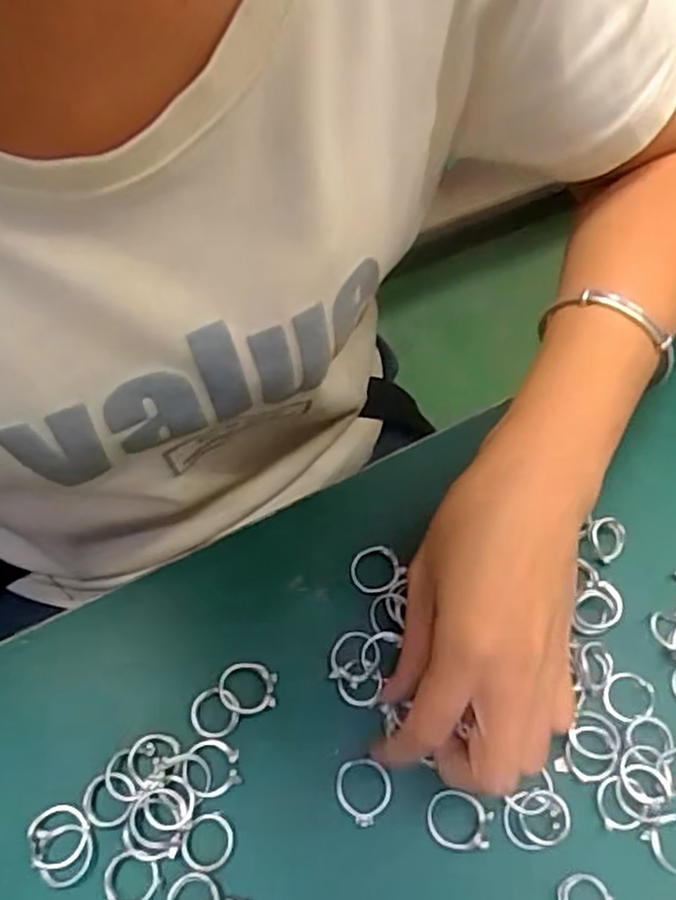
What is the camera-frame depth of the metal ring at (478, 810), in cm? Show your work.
Edge pixels: (426, 817), (493, 817)
Physical size parallel to the image plane ≈ 2.7 cm
Apparent size = 493 - 426 = 67 px
Focal length ≈ 700 px
Depth = focal length * physical size / apparent size = 700 * 2.7 / 67 = 28.2 cm
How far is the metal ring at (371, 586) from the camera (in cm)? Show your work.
Edge pixels: (349, 569), (400, 569)
Physical size parallel to the image plane ≈ 2.4 cm
Apparent size = 400 - 349 = 51 px
Depth = focal length * physical size / apparent size = 700 * 2.4 / 51 = 32.9 cm
